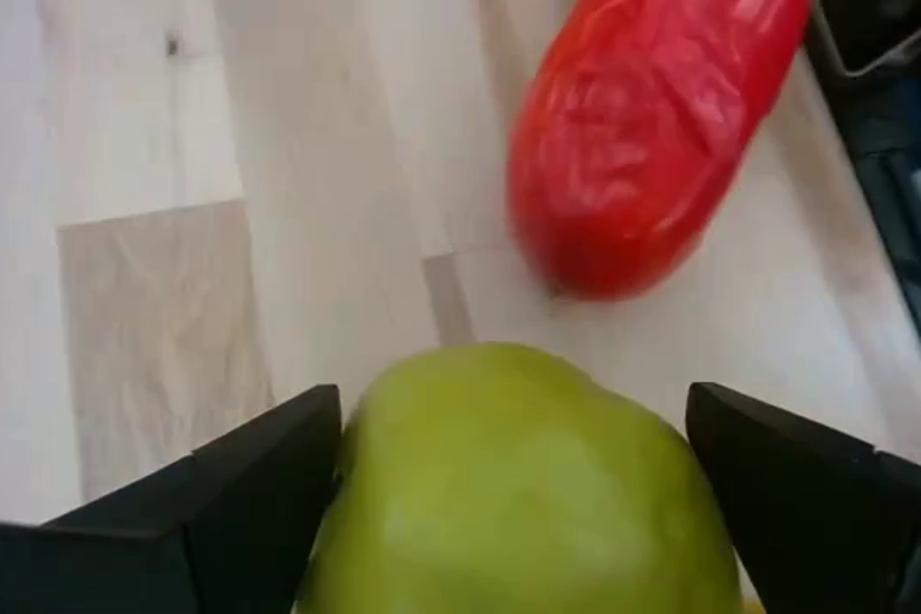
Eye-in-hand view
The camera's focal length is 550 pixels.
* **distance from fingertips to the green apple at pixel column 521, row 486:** 3.1 cm.
